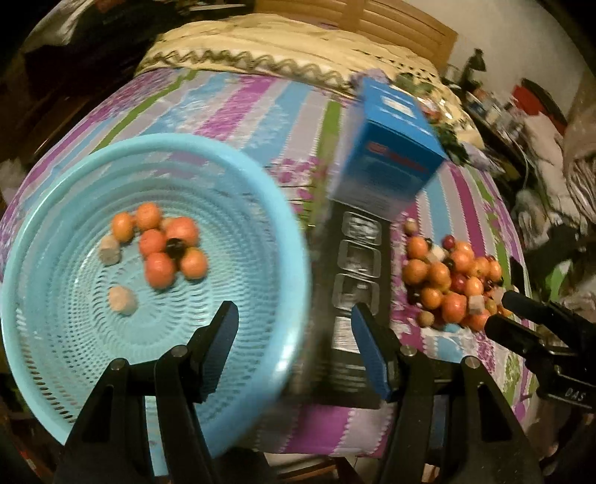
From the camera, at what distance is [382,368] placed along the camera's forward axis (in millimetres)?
70

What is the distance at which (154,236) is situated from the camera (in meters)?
0.237

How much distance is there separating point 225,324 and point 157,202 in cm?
25.6

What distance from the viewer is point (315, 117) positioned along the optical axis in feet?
1.586

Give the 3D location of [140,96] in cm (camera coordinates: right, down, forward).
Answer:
(-43.5, -42.1, 41.8)

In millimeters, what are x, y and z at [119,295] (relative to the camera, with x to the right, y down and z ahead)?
(-200, 53, 196)

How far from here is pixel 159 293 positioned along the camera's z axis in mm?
234

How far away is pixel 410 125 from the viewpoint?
0.177 meters

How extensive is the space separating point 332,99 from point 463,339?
0.670 meters

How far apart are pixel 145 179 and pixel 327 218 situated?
24.2cm

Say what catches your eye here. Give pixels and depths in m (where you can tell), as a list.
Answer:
- light blue perforated basket (67, 209)
- blue box (391, 149): 0.171 m

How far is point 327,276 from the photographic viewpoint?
0.598ft

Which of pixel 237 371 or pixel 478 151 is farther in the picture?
pixel 478 151

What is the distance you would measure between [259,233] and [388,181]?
5.32 inches

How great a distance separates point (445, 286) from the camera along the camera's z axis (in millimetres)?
300

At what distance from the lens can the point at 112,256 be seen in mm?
226

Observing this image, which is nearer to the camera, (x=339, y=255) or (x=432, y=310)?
(x=339, y=255)

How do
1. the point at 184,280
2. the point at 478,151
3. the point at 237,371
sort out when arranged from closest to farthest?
the point at 237,371 < the point at 184,280 < the point at 478,151
